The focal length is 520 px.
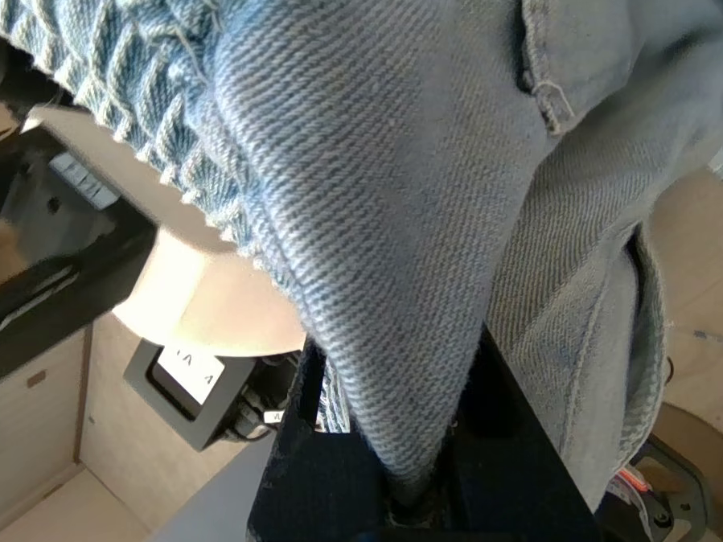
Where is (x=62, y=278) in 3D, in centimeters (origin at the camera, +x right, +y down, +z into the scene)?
(-13.2, 0.3, 22.3)

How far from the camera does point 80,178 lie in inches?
9.84

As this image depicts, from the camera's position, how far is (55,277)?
22.1 cm

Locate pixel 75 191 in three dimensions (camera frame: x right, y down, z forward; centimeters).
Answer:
(-14.0, -3.9, 24.7)

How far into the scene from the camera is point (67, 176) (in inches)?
9.83

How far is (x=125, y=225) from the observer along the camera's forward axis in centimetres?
24.4

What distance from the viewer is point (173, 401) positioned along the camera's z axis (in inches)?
20.41

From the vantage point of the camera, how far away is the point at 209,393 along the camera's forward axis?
498mm

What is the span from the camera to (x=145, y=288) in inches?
10.26

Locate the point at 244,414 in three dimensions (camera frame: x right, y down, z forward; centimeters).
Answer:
(-11.6, 14.3, 50.8)

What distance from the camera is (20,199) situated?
25.5 centimetres

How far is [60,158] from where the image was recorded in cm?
25.3
